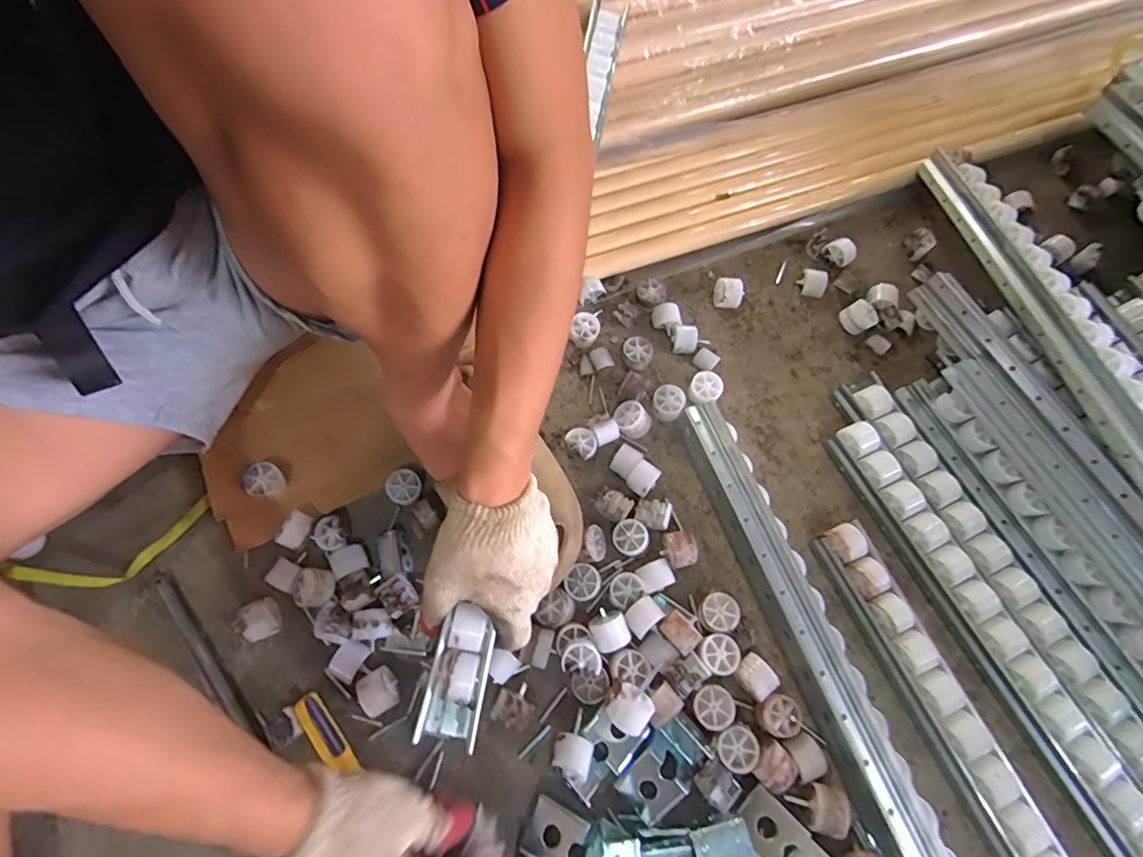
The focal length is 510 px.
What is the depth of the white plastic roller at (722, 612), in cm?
49.5
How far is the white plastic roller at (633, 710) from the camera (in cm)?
44.5
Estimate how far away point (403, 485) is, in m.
0.52
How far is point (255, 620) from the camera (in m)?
0.47
